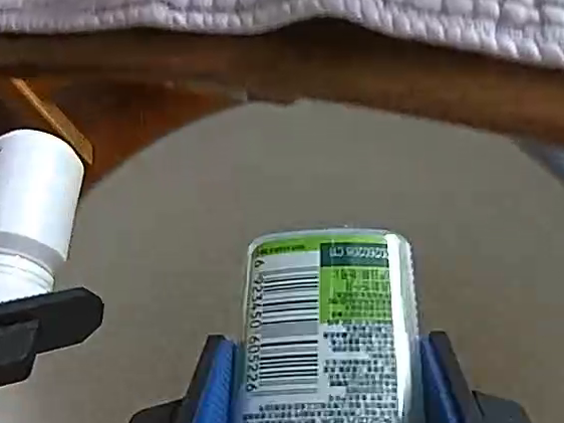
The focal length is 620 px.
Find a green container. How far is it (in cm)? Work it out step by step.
Location: (325, 387)
Edges: (236, 389), (420, 389)
Apparent span = 420 - 236 = 184 px
Actual span: about 3.1 cm
Depth = focal length * actual span / apparent span = 620 * 3.1 / 184 = 10.4 cm
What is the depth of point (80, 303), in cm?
13.8
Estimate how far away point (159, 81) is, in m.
0.200
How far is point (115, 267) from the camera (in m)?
0.282
